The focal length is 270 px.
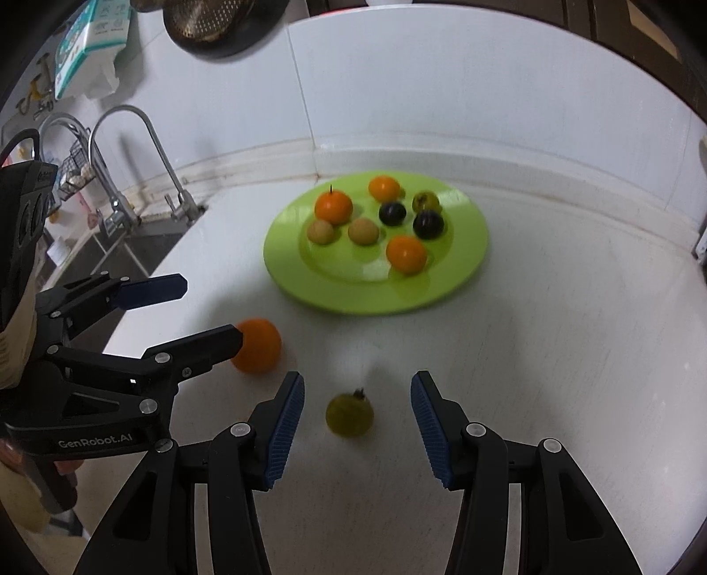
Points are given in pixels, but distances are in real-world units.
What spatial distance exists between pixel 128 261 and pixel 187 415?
1.863 feet

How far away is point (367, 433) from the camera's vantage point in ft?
0.512

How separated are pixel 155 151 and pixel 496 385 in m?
0.689

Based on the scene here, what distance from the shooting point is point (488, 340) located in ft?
0.598

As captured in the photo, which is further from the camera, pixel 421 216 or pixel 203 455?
pixel 421 216

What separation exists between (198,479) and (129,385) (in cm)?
5.5

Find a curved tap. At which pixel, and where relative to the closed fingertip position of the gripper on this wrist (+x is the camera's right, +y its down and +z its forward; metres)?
[156, 139], offset (-0.306, -0.286, 0.142)

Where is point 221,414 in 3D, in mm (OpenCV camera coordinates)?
(-102, 82, 173)

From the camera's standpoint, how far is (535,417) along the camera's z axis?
0.141m

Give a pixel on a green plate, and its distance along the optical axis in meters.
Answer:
(468,260), 0.208 meters

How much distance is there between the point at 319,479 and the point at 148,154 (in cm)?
67.1

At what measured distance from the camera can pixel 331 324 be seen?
21.1cm

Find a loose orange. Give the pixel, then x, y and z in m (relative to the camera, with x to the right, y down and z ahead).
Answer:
[260,349], at (-0.064, 0.030, 0.171)

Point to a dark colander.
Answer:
(212, 22)

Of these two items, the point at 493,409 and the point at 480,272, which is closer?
the point at 493,409

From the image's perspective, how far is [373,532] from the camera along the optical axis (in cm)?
11.6

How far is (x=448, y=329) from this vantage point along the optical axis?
0.193 meters

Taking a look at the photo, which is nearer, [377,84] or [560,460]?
[560,460]

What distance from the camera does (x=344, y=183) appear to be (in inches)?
12.30

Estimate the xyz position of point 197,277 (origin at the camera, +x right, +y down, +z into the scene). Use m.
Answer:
(-0.185, -0.031, 0.275)

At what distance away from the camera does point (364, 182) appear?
1.017ft

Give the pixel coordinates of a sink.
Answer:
(115,247)

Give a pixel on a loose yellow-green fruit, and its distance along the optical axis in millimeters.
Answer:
(348,415), 143 millimeters
